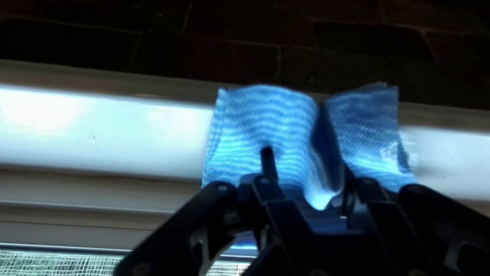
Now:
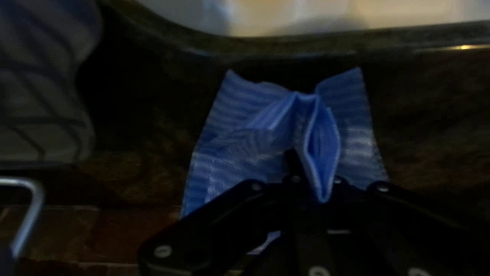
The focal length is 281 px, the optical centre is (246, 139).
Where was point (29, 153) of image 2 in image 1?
out of view
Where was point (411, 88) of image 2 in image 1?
out of view
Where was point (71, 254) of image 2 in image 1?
out of view
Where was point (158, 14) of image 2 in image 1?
out of view
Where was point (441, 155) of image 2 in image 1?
out of view
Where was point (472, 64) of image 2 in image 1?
out of view
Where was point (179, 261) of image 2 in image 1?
on the gripper
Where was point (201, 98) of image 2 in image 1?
out of view
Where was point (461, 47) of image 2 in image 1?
out of view
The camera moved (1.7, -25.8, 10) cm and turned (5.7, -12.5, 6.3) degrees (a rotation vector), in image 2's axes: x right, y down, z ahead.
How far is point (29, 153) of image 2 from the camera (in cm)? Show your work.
In image 1: out of view, so can't triangulate
Estimated depth ≈ 15.2 cm
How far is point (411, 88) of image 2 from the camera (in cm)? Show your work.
In image 1: out of view, so can't triangulate
Estimated depth ≈ 13.2 cm
